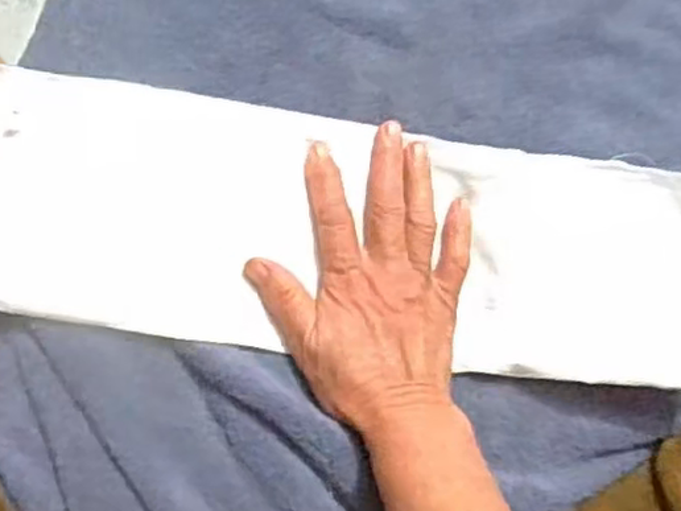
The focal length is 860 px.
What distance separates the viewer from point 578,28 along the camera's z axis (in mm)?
553

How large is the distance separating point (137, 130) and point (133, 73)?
0.03 meters

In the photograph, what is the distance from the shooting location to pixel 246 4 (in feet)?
1.63

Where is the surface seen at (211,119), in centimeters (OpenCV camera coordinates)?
(-7.4, -7.8, 49.3)

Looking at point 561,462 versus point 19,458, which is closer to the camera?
point 19,458

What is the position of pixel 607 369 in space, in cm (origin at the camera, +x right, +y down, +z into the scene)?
(15.0, 6.4, 49.9)

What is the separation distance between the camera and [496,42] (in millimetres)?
543

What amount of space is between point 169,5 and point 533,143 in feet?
0.76

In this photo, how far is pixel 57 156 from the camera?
1.541 feet

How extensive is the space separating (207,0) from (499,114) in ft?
0.61

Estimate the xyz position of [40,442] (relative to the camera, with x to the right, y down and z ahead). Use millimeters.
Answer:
(-160, 100, 449)

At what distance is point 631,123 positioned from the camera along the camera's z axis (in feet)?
1.81

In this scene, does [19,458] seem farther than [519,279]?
No

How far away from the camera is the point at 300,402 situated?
47.8 centimetres

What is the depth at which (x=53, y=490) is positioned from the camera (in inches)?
17.57

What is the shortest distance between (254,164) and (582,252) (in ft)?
0.65

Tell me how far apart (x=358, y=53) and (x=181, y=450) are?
0.25 metres

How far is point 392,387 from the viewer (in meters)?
0.46

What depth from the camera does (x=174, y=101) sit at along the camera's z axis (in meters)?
0.49

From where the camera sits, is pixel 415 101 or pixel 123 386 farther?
pixel 415 101
